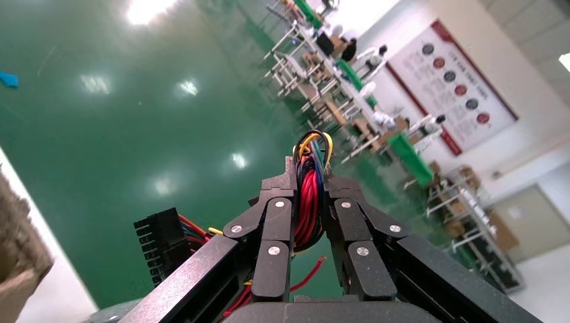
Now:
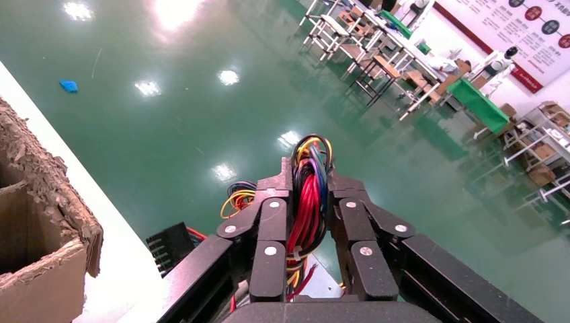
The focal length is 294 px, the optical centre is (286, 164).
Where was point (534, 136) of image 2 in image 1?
[451, 193]
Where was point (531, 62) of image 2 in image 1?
[455, 130]
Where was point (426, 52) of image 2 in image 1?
[373, 105]
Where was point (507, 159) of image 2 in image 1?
[429, 210]
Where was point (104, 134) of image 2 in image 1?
[42, 138]
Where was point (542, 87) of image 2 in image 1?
[462, 151]
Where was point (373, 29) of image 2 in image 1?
[330, 75]
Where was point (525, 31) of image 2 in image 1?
[453, 103]
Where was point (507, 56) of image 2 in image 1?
[437, 122]
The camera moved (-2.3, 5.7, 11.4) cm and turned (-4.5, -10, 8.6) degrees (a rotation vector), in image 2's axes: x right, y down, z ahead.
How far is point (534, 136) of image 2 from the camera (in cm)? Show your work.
Match in image 1: (451, 193)
Lens distortion: small
Without the rotation = (451, 193) rotated by (4.5, 10, -8.6) degrees = (527, 140)
Shift in x = 527 - 534 = -7 px, too small to triangulate
Estimated depth ~ 481.3 cm
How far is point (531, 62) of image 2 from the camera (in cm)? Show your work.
Match in image 1: (455, 130)
Lens distortion: small
Without the rotation = (455, 130) rotated by (4.5, 10, -8.6) degrees = (525, 67)
Shift in x = 525 - 531 = -6 px, too small to triangulate
Estimated depth ~ 509.7 cm
